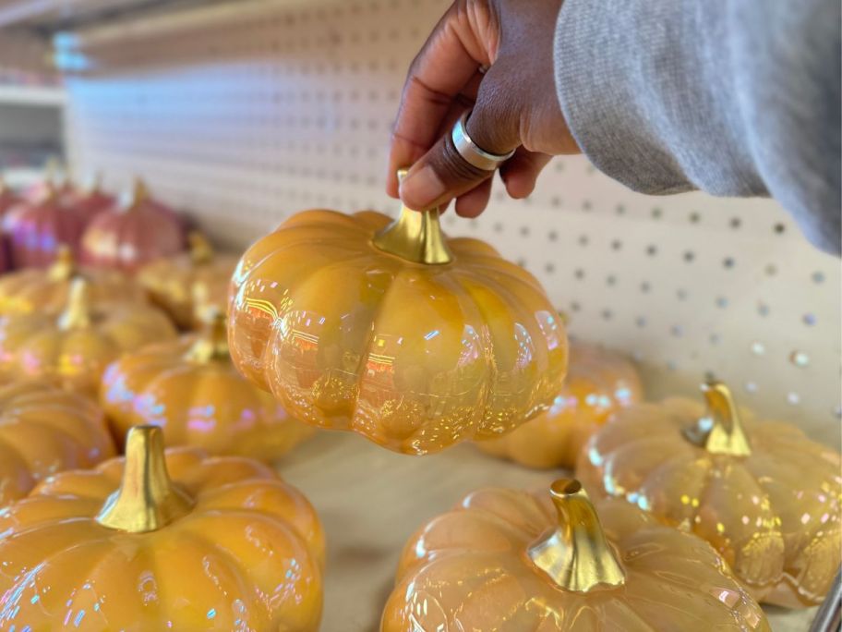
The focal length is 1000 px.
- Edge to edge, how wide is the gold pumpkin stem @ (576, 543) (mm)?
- ~34 millimeters.
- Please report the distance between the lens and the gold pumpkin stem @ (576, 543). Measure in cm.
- ~43 centimeters.
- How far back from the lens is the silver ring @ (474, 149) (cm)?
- ~40 centimeters.
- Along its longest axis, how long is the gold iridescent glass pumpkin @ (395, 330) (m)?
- ~0.15 meters.
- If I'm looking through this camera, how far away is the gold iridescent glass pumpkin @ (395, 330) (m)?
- ~0.42 meters.
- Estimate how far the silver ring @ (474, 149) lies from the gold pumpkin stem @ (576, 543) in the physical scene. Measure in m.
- ~0.17 meters.
